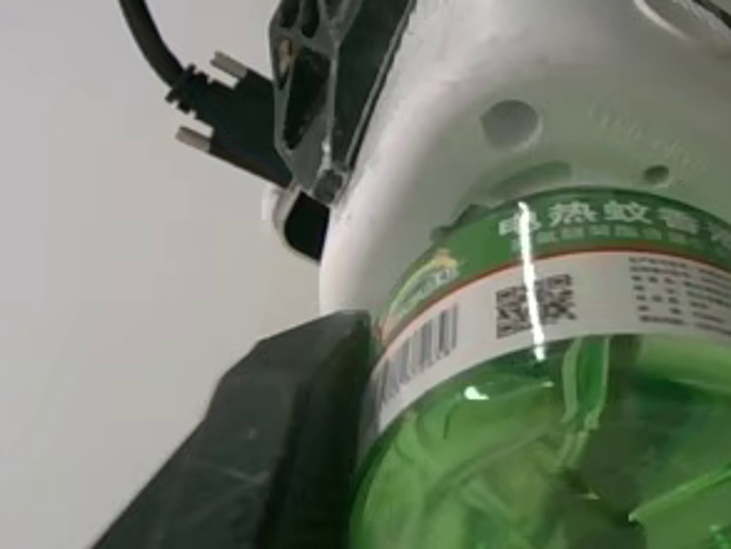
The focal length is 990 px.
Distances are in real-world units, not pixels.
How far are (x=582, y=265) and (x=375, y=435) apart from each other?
23mm

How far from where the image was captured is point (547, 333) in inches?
2.81

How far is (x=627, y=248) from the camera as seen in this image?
0.083 metres

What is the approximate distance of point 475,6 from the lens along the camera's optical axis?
106mm

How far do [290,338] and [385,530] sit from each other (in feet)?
0.062

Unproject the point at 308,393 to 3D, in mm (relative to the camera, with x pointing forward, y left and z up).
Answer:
(78, 4, -9)

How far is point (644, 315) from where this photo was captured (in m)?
0.077

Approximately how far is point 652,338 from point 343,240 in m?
0.046

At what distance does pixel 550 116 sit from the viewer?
97 millimetres

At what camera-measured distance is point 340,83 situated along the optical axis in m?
0.158

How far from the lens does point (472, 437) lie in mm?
72

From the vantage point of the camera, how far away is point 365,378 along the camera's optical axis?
0.280ft

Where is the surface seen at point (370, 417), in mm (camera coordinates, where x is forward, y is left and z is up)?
(79, 0, -11)

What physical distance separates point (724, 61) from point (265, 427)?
0.063m

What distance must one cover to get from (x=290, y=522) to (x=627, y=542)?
0.028 metres

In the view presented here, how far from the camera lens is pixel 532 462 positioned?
0.073m

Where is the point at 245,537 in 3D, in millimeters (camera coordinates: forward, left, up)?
(64, 7, -16)
